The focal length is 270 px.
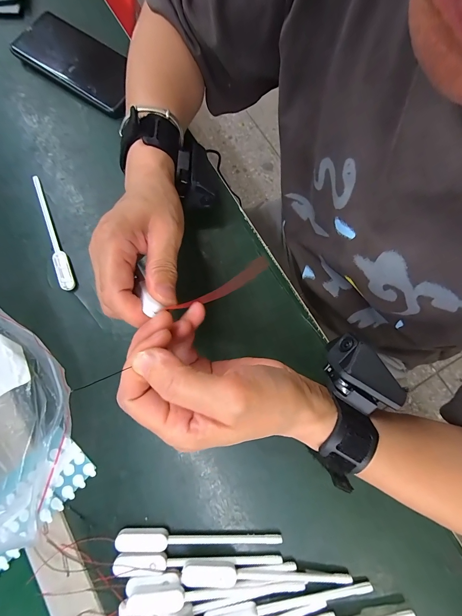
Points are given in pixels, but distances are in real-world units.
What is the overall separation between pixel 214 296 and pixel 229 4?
0.257 metres

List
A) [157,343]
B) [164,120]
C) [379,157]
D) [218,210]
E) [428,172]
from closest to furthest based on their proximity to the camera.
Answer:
[157,343] < [428,172] < [379,157] < [164,120] < [218,210]

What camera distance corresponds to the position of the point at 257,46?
250 mm

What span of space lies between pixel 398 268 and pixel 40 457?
0.374m

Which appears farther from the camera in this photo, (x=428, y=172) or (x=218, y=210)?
(x=218, y=210)

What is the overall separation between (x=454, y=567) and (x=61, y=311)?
0.445 metres

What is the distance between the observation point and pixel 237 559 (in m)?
0.243

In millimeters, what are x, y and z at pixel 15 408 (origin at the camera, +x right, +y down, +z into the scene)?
(-199, 93, 253)

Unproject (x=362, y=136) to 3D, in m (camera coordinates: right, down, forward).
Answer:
(0.106, -0.138, 0.221)

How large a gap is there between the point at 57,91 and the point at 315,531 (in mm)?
562

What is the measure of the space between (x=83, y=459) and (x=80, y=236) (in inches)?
9.06

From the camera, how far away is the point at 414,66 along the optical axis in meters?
0.170

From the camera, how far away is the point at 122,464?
26.4 cm

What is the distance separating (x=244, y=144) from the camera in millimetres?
1172

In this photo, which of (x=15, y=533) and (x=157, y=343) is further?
(x=15, y=533)

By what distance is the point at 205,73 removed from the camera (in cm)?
29.9

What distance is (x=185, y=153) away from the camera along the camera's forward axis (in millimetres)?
272

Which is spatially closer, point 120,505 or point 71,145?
point 120,505

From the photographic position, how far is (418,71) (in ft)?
0.555

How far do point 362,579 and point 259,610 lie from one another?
94 millimetres

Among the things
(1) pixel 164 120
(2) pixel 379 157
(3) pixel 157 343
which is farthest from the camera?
(1) pixel 164 120

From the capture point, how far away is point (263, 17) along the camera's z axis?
0.747ft

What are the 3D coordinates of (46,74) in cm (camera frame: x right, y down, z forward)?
(-22.8, -28.8, 33.9)
